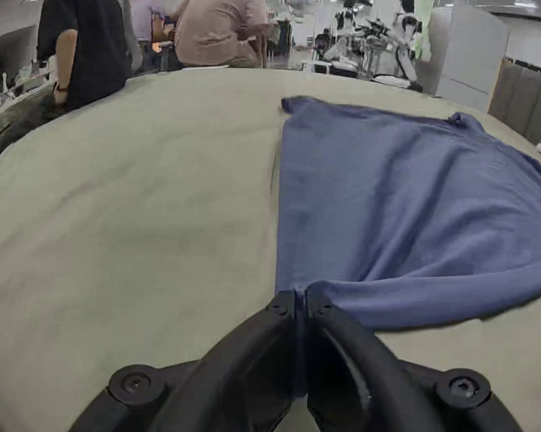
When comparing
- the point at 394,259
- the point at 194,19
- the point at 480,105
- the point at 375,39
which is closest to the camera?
the point at 394,259

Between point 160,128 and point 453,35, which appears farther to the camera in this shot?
point 453,35

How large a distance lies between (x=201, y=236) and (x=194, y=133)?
196 mm

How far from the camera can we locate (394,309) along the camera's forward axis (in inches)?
4.38

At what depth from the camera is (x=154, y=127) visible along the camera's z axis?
323 millimetres

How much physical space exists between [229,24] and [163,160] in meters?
1.280

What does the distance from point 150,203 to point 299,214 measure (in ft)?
0.428

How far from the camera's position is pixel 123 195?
0.639 feet

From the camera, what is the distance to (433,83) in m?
2.259

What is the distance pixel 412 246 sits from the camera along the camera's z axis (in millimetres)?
151

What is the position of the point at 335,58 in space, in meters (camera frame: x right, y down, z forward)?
(0.999, -2.592, 3.019)

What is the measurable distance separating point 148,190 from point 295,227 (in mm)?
144

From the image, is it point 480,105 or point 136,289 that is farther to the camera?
point 480,105

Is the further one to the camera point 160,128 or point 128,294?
point 160,128

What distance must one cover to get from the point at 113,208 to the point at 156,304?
0.113 metres

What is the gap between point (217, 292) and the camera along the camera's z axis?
13.1 centimetres

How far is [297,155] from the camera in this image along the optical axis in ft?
0.794

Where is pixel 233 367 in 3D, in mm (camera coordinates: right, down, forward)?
(-13, 47, 61)

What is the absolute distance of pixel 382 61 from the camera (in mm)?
2760

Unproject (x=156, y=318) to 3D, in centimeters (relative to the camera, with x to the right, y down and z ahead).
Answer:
(-6.7, 6.0, 11.5)

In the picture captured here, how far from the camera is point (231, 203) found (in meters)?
0.188

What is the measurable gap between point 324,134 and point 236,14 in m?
1.281

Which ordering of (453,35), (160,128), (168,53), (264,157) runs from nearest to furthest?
(264,157), (160,128), (168,53), (453,35)
